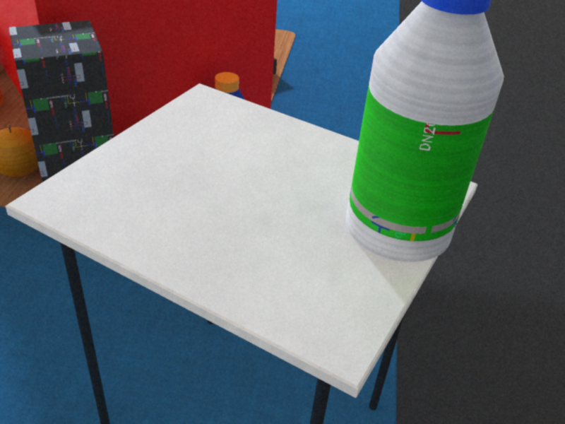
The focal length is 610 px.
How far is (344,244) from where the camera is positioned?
32.9 cm

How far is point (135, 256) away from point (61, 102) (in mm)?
339

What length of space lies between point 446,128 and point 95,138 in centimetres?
44.9

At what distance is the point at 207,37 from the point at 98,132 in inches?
8.51

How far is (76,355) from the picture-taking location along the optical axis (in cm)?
55.1

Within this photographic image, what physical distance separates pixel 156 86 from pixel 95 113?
165 mm

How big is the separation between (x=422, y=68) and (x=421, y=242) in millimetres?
95

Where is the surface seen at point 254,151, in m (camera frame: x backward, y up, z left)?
(-0.392, 0.039, 0.018)

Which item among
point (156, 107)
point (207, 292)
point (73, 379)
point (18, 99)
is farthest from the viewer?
point (18, 99)

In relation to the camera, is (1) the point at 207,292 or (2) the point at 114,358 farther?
(2) the point at 114,358

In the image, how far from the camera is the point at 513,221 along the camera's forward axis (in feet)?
6.527

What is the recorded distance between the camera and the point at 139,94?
75.7 cm

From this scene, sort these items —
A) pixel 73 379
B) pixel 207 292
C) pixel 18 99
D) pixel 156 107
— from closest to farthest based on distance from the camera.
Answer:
pixel 207 292 → pixel 73 379 → pixel 156 107 → pixel 18 99

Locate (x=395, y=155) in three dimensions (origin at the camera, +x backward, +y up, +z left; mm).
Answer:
(-285, 27, -53)

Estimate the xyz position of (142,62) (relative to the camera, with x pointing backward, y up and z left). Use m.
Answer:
(-0.734, 0.180, 0.169)

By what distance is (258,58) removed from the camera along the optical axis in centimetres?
82.8

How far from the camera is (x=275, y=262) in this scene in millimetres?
315

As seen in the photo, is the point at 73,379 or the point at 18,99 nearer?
the point at 73,379

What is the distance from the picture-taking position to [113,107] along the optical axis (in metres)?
0.747

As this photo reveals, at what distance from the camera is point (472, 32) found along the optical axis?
0.843 ft

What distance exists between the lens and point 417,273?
316 mm

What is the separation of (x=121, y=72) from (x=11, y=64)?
9.96 inches

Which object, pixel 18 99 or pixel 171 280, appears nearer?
pixel 171 280
